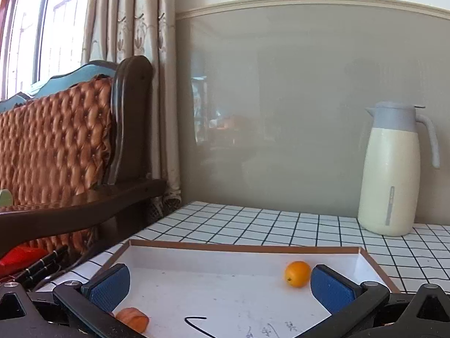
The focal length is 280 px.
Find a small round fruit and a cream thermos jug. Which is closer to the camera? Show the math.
Small round fruit: at (298, 272), depth ≈ 33.0 cm
Cream thermos jug: at (392, 159), depth ≈ 46.2 cm
Depths: 33.0 < 46.2
Answer: small round fruit
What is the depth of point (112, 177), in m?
0.617
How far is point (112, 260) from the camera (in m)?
0.319
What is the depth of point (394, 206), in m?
0.469
